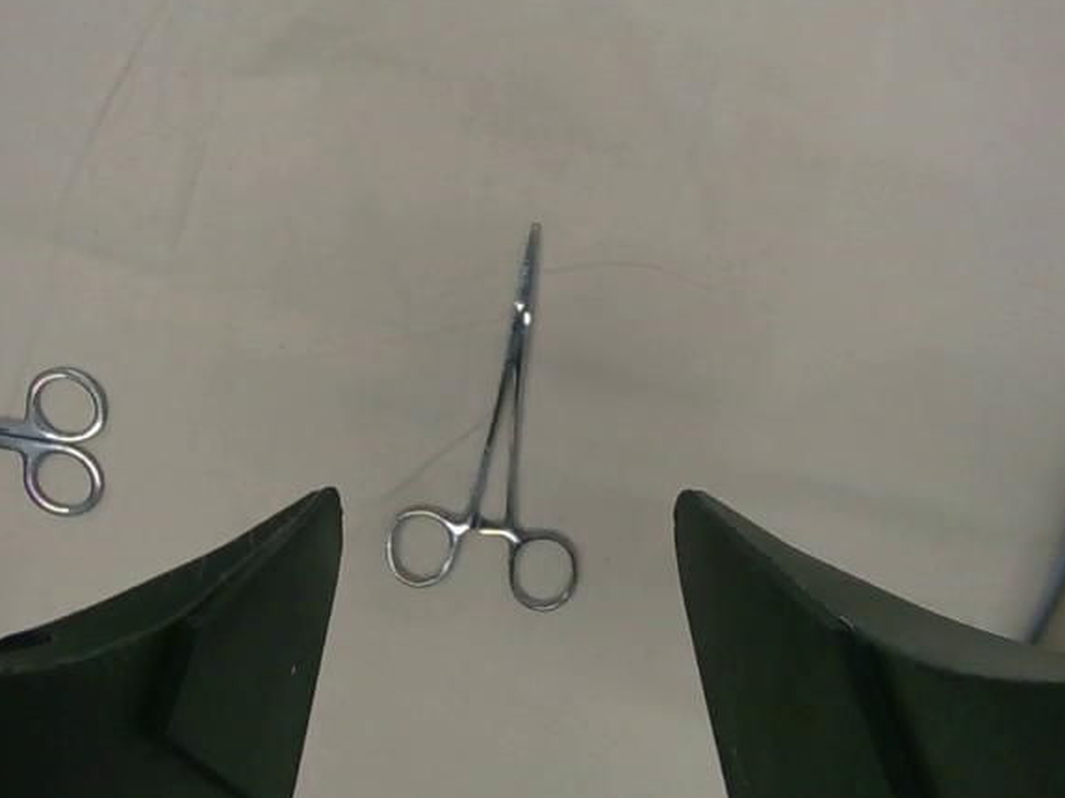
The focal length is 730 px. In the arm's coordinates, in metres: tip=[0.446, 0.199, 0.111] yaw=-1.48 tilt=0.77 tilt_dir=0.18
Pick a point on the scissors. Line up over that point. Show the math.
Scissors: pixel (30, 437)
Going straight down, the gripper lands at: (534, 442)
Gap right in the image ~ -0.181 m
Gap up in the image ~ 0.000 m
Image right, in the arm's axes = (cos(yaw), sin(yaw)) = (cos(-1.48), sin(-1.48)) = (0.091, -0.996)
Image up, in the arm's axes = (-sin(yaw), cos(yaw)) = (0.996, 0.091)
Move = gap right * image right + gap up * image up = -0.181 * (0.091, -0.996) + 0.000 * (0.996, 0.091) = (-0.016, 0.180) m
Target = tip + move = (0.446, 0.199) + (-0.016, 0.180) = (0.430, 0.379) m
Distance to move = sqrt((-0.016)**2 + 0.180**2) = 0.181 m
Lined up before moving (within 0.02 m)? 0.181 >= 0.02, so no
